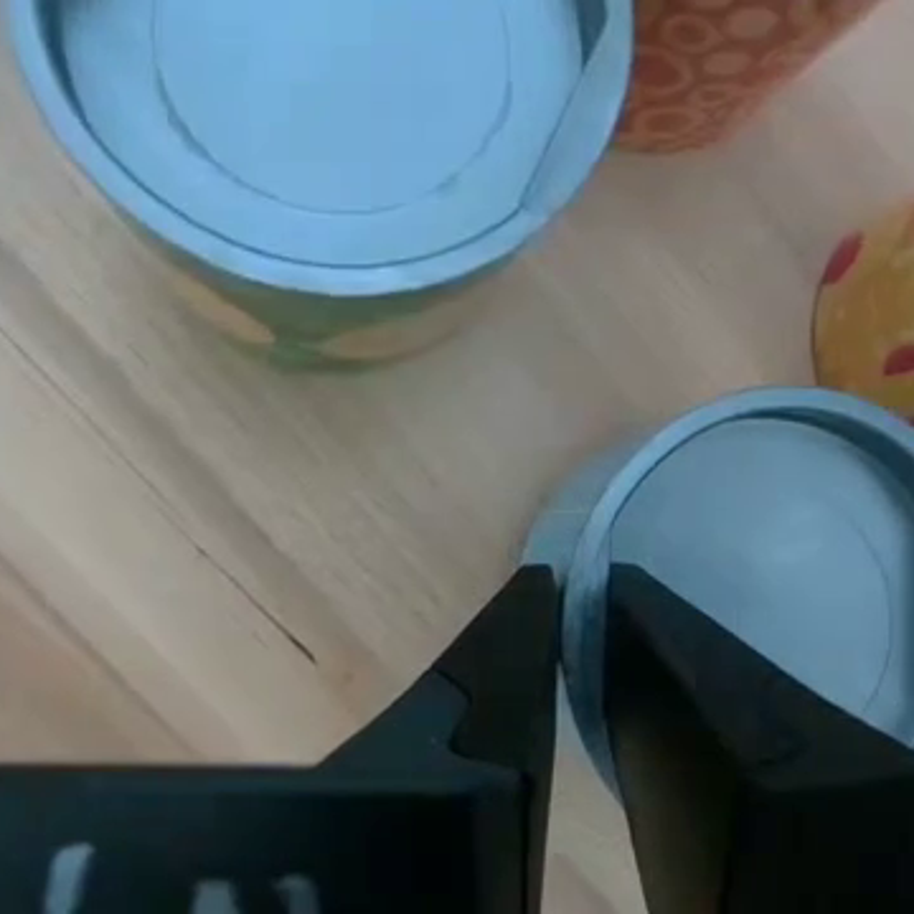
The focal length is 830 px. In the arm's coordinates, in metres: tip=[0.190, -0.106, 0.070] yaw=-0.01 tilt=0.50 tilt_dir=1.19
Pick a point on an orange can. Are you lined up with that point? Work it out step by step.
Orange can: at (732, 59)
Going straight down, the gripper lands at: (479, 577)
Gap right in the image ≈ 0.034 m
Gap up in the image ≈ 0.092 m
Image right, in the arm's axes = (cos(yaw), sin(yaw)) = (cos(-0.01), sin(-0.01)) = (1.000, -0.010)
Image up, in the arm's axes = (-sin(yaw), cos(yaw)) = (0.010, 1.000)
Move = gap right * image right + gap up * image up = 0.034 * (1.000, -0.010) + 0.092 * (0.010, 1.000) = (0.035, 0.092) m
Goal = tip + move = (0.190, -0.106) + (0.035, 0.092) = (0.225, -0.014) m
Length of the move = sqrt(0.035^2 + 0.092^2) = 0.098 m
Lined up (within 0.02 m)? 0.098 >= 0.02, so no
